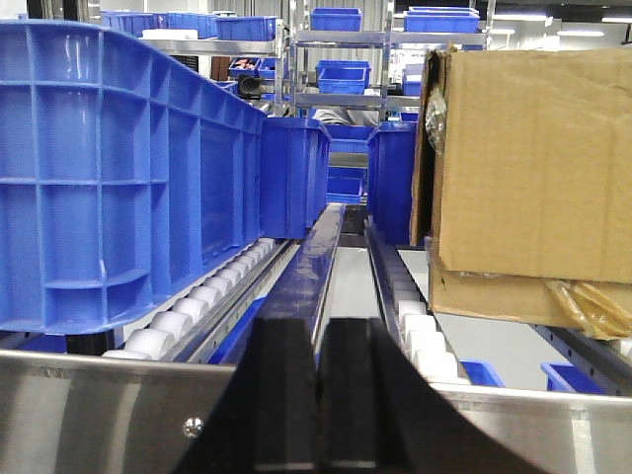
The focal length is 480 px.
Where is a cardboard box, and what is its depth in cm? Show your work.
Pixel: (533, 168)
Edges: (521, 50), (521, 322)
Span in pixels = 322 - 50 = 272 px
Physical span ≈ 19.3 cm
Depth = focal length × physical span / span in pixels = 480 × 19.3 / 272 = 34.1 cm
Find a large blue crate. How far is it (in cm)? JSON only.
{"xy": [119, 168], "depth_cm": 28.0}
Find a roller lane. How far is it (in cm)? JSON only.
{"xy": [198, 301], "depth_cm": 39.3}
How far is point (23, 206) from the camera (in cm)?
25.8
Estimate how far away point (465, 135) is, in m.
0.344
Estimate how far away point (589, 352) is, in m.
0.354
